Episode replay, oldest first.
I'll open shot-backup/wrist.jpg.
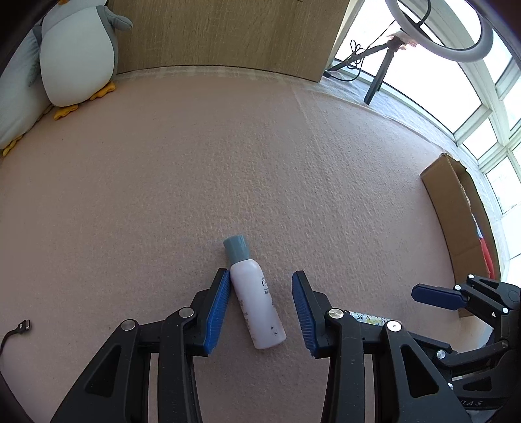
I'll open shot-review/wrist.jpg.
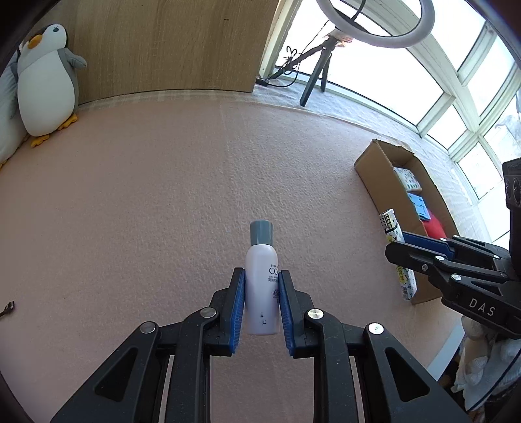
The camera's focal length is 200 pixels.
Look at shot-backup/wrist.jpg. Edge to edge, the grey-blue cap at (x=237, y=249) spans 1.4 centimeters.
